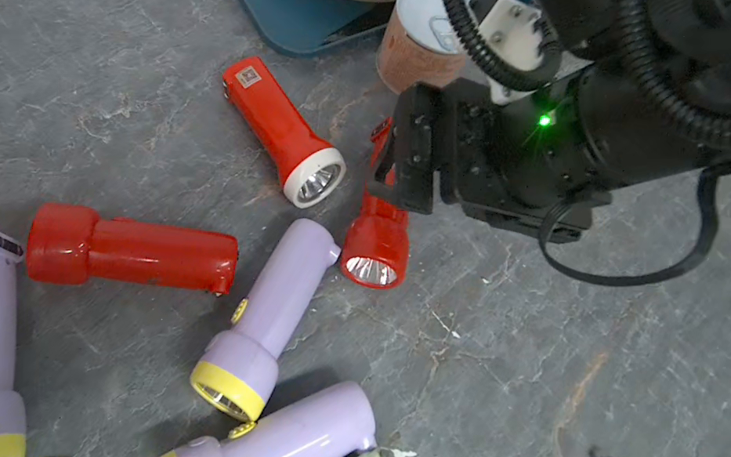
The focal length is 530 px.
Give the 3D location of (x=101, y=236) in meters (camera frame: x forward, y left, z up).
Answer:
(0.309, 0.161, -0.004)

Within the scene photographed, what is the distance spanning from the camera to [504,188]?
11.11 inches

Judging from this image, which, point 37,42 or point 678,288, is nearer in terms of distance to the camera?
point 37,42

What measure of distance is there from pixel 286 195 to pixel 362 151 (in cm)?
8.6

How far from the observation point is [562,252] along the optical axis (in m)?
0.441

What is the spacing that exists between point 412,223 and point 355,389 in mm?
135

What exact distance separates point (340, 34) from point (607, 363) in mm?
330

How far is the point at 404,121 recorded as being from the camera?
0.969 feet

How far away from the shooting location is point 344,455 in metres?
0.317

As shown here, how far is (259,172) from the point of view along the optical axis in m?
0.395

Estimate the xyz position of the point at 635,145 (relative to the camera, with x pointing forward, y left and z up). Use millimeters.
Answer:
(219, -108, 33)

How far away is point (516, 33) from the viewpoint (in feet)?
1.001

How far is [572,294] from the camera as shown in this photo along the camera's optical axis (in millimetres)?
429

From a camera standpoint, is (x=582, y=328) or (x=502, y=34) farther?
(x=582, y=328)

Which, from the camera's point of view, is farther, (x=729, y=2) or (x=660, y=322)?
(x=660, y=322)

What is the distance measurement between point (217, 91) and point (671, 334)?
0.402m

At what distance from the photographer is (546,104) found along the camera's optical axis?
0.827 ft
